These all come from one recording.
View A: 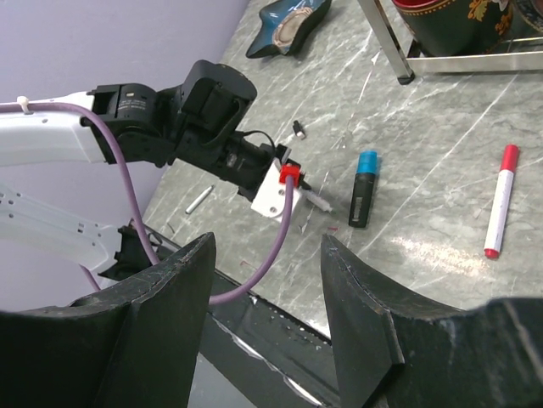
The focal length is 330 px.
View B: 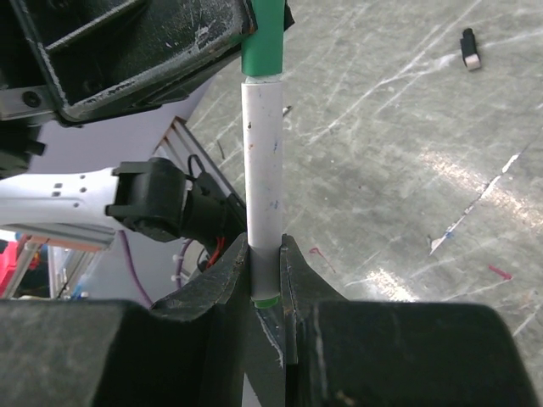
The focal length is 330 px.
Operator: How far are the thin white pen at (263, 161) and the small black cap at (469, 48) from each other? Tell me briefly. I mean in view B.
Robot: They're about 29.0 cm apart.
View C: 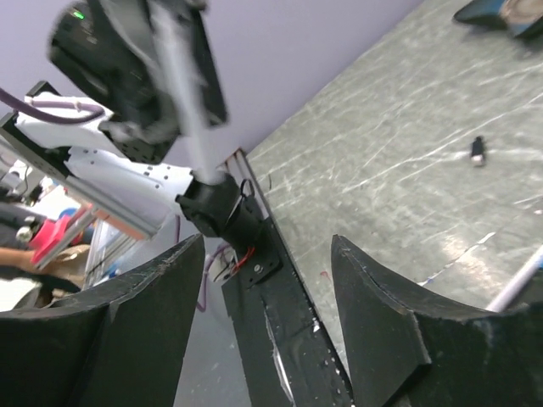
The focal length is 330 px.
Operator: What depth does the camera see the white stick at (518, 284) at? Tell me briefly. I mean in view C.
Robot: 30.4 cm, roughly.
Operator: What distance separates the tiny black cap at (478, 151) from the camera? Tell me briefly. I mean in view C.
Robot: The tiny black cap at (478, 151) sits about 39.7 cm away.
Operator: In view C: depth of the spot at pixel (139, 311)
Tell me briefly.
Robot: About 8.0 cm from the camera.
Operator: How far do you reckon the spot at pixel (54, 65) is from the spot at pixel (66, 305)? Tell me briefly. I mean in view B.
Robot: Estimated: 11.4 cm.
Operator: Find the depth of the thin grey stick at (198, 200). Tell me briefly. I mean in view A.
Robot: Around 69.6 cm.
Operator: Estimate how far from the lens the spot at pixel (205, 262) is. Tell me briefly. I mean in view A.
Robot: I'd estimate 12.9 cm.
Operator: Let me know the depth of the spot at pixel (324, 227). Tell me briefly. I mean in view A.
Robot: Its depth is about 47.2 cm.
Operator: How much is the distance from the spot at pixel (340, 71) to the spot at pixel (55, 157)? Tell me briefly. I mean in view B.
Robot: 51.0 cm or so.
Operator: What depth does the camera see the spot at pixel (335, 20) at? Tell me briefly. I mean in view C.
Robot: Its depth is about 70.0 cm.
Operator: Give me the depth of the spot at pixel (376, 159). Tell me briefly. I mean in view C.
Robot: The depth is 51.1 cm.
